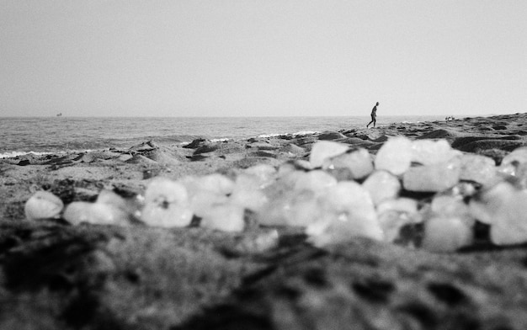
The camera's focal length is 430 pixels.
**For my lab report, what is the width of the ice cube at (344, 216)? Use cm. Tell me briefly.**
Measured across, the ice cube at (344, 216) comes to 4.0 cm.

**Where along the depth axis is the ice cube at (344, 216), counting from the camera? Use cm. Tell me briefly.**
The estimated depth of the ice cube at (344, 216) from the camera is 23.7 cm.

